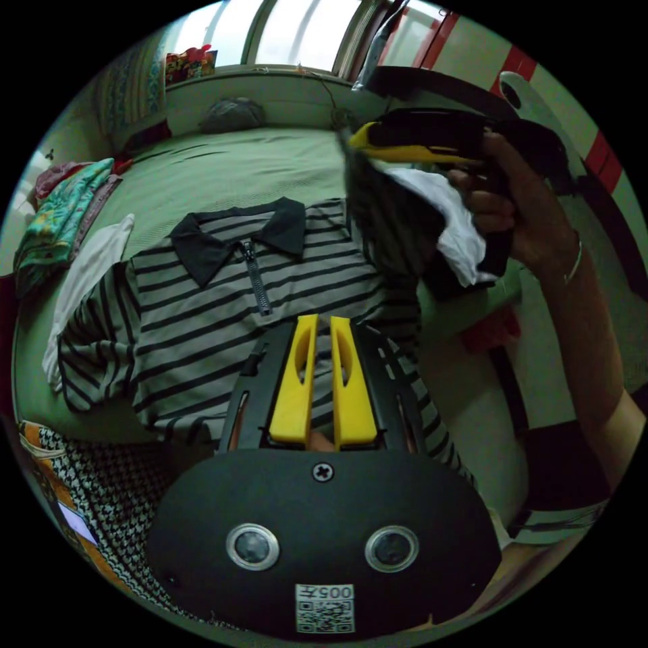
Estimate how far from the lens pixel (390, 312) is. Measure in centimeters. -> approximately 36.8 cm
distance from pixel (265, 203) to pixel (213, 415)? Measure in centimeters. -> approximately 52.5 cm
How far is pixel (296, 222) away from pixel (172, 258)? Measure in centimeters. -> approximately 30.0 cm
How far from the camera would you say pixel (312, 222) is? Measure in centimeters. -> approximately 43.2 cm
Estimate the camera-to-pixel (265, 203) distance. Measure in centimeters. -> approximately 44.4 cm
